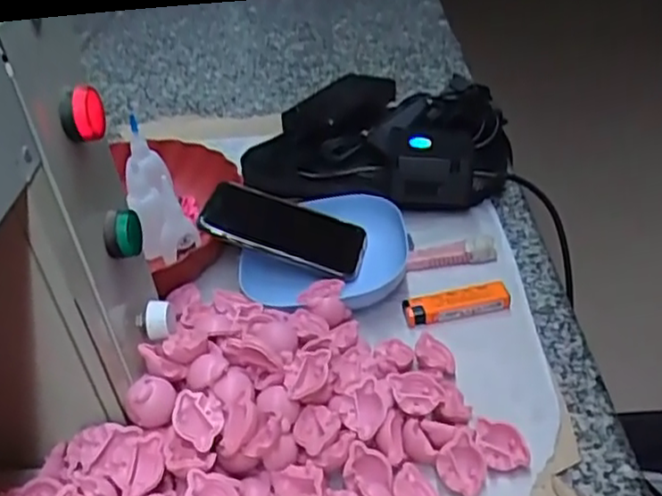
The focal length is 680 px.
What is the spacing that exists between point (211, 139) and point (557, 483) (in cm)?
60.2

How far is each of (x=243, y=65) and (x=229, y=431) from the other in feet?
2.592

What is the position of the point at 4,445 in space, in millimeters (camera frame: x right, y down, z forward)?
(-203, 123, 425)

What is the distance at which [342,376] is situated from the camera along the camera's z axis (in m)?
0.448

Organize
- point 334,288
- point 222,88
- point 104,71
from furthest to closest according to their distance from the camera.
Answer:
point 104,71, point 222,88, point 334,288

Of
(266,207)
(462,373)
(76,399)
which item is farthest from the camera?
(266,207)

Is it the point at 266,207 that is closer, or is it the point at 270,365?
the point at 270,365

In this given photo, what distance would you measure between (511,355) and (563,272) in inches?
4.21

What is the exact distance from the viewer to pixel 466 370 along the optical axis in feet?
1.559

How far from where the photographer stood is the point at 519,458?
409 mm

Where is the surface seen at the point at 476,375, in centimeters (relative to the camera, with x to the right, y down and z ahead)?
(10.1, 8.8, 47.2)

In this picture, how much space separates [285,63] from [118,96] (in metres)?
0.261

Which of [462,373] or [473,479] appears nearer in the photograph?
[473,479]

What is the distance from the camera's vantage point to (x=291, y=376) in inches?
17.01

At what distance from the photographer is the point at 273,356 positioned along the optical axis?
0.434 m

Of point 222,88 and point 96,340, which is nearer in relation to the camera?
point 96,340

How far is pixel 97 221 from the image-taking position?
390 mm

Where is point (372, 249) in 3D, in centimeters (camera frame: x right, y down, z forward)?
(3.5, 0.1, 58.1)

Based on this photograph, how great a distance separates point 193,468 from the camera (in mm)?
374

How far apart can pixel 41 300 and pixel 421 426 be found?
0.761ft

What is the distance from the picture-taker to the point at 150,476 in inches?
14.98

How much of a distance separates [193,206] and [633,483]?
0.469m

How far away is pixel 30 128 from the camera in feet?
1.048
